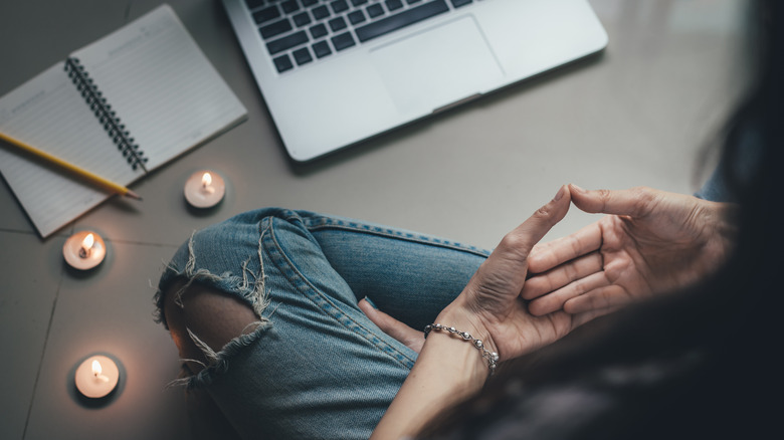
(1) Not the length, the width: how wide is the notebook page at (162, 85) (centimeters)? Digits only.
Solution: 13.6
(2) What would a ruler say the silver bracelet at (467, 338) is, lengthwise (centimeters)? Digits only.
Solution: 6.0
(3) Estimate the physical length of the laptop trackpad from the picture. Report lengths in centimeters. Digits only.
Solution: 10.6
(4) The notebook page at (162, 85) and the silver bracelet at (467, 338): which of them is farther from the lens?
Solution: notebook page
(5) How far from the camera would you say the laptop trackpad is (centimeters)? Digits only.
Solution: 64.9
